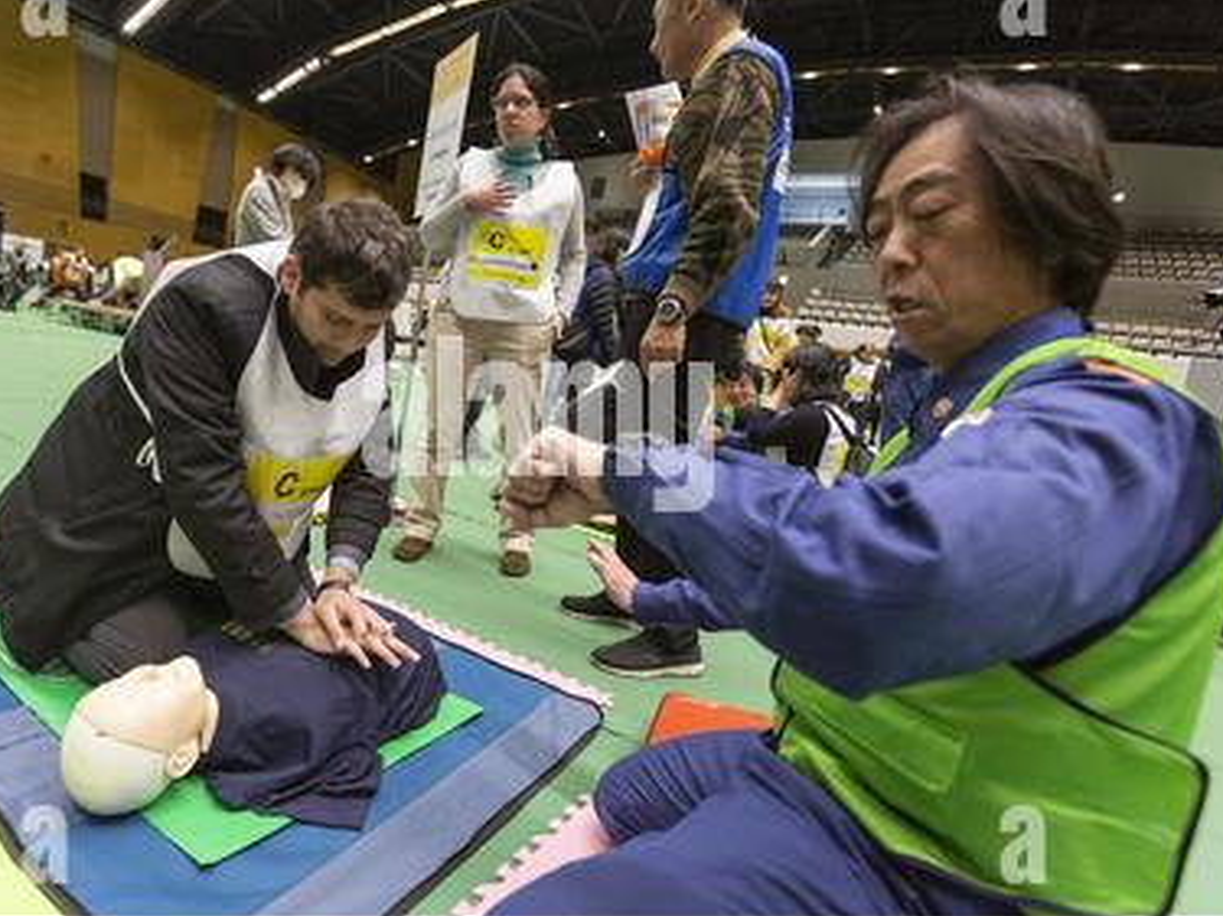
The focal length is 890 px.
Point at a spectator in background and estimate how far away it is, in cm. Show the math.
Pixel: (500, 291)
Edge pixels: (422, 559), (533, 70)
Size in the image = sqrt((533 - 422)^2 + (559 - 70)^2) = 501 px
True size ≈ 146.0 cm
Distance = focal length * true size / size in the image = 890 * 146.0 / 501 = 259.4 cm
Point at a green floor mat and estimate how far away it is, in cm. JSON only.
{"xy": [187, 793], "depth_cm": 129.4}
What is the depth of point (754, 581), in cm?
74.2
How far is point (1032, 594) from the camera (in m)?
0.676
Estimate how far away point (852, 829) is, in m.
0.959
